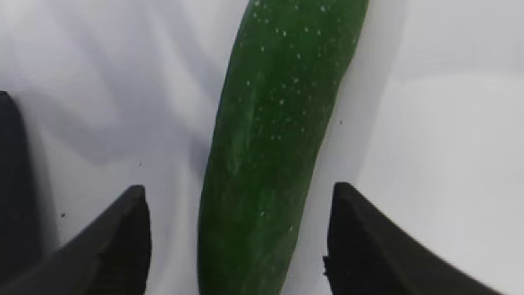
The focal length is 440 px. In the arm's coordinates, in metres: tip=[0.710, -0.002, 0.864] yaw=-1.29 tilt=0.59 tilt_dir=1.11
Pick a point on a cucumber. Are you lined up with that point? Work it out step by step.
Cucumber: at (283, 130)
Where the gripper would land: (296, 181)
Error right in the image ≈ -0.003 m
Error up in the image ≈ 0.021 m
Image right, in the arm's axes = (cos(yaw), sin(yaw)) = (cos(-1.29), sin(-1.29)) = (0.277, -0.961)
Image up, in the arm's axes = (-sin(yaw), cos(yaw)) = (0.961, 0.277)
Move = error right · image right + error up · image up = -0.003 · (0.277, -0.961) + 0.021 · (0.961, 0.277) = (0.019, 0.009) m
Goal = tip + move = (0.710, -0.002) + (0.019, 0.009) = (0.729, 0.007) m
Distance to move = √(0.019² + 0.009²) = 0.021 m
Lined up (within 0.02 m)? 0.021 ≥ 0.02, so no
